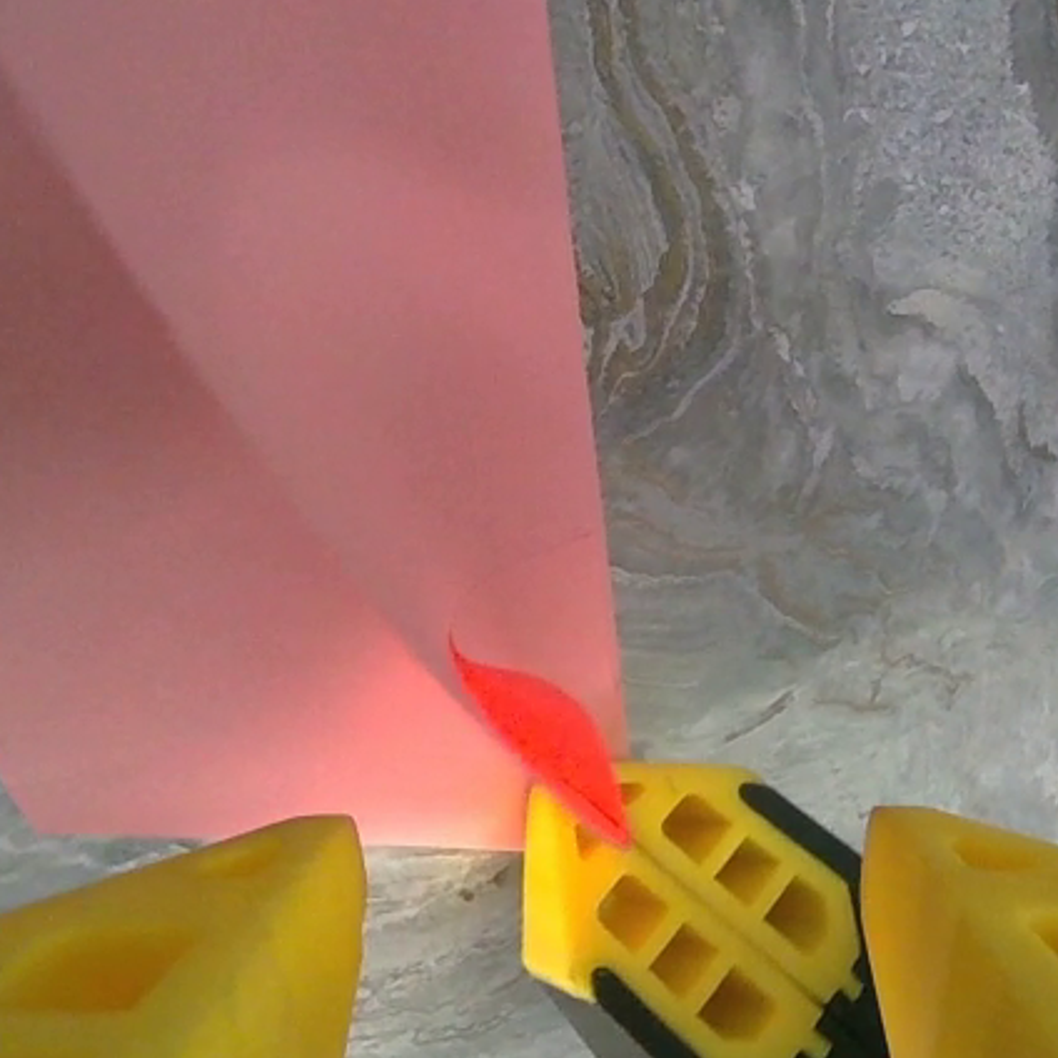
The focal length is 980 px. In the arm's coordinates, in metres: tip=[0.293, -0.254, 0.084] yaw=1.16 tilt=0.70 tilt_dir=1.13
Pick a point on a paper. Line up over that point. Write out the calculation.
Paper: pixel (190, 420)
Spot straight below the gripper: (291, 571)
Offset right in the picture ≈ -0.010 m
Offset up in the picture ≈ 0.026 m
Picture right, in the arm's axes = (cos(yaw), sin(yaw)) = (cos(1.16), sin(1.16)) = (0.399, 0.917)
Picture up, in the arm's axes = (-sin(yaw), cos(yaw)) = (-0.917, 0.399)
Move = offset right * picture right + offset up * picture up = -0.010 * (0.399, 0.917) + 0.026 * (-0.917, 0.399) = (-0.028, 0.001) m
New position = tip + move = (0.293, -0.254) + (-0.028, 0.001) = (0.265, -0.253) m
Length of the move = sqrt((-0.028)^2 + 0.001^2) = 0.028 m
Lined up before moving (within 0.02 m)? 0.028 >= 0.02, so no
